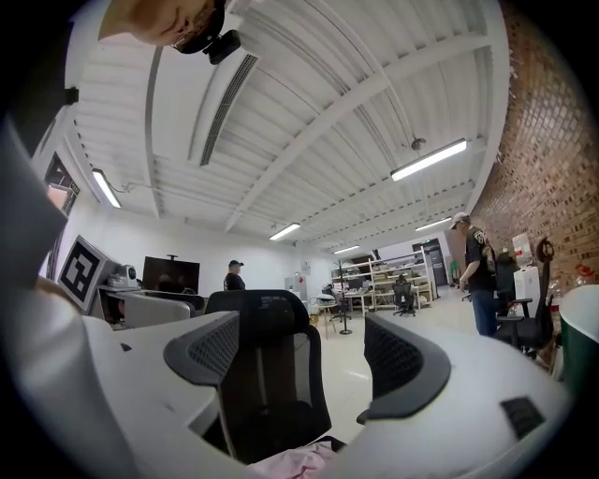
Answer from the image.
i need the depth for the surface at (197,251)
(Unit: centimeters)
about 314.1 cm
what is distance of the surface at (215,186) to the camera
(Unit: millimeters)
about 2258 mm
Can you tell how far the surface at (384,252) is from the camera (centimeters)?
about 534.3 cm
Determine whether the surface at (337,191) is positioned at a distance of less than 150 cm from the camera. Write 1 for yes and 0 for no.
0
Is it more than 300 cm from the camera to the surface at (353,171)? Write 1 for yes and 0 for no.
0
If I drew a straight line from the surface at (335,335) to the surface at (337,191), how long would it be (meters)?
about 3.199 m
